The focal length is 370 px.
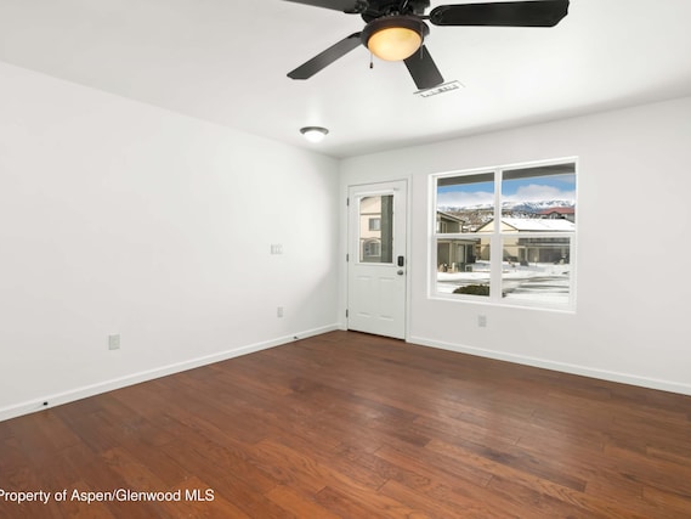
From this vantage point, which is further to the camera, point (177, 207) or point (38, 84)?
point (177, 207)

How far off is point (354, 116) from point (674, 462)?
11.4ft

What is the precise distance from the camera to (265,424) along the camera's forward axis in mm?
2627

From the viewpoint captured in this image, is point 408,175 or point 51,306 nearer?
point 51,306

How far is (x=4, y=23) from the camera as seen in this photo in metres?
2.14

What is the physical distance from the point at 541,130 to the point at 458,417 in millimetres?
3005

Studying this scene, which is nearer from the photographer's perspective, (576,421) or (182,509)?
(182,509)

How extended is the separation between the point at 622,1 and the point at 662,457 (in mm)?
2591

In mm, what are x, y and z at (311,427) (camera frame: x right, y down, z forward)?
(-240, 1171, 2609)

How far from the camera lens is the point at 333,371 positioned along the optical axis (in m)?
3.78

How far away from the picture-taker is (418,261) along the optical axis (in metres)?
4.83

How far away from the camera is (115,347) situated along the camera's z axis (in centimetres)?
321

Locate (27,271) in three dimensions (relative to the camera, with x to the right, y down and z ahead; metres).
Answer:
(-2.38, 0.09, 2.73)

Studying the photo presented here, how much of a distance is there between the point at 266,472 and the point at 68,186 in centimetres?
264

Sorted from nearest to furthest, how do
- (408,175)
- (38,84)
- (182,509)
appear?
1. (182,509)
2. (38,84)
3. (408,175)

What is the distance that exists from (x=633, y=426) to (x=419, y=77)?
279 centimetres

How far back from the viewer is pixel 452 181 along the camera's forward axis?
4.71 metres

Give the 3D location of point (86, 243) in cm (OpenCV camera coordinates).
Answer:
(-213, -13, 302)

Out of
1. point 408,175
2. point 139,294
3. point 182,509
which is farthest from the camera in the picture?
point 408,175

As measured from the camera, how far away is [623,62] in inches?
103

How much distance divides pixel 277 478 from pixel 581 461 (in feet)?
5.83

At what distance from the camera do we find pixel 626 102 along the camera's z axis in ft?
11.0

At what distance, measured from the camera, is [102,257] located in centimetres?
311
